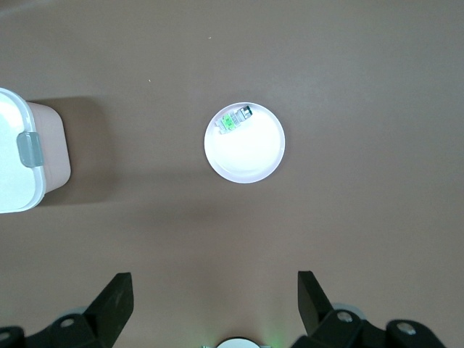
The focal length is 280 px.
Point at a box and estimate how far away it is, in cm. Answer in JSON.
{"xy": [29, 156], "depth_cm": 52.2}
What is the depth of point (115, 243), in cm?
71.8
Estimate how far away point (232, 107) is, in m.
0.64
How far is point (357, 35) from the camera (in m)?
0.61
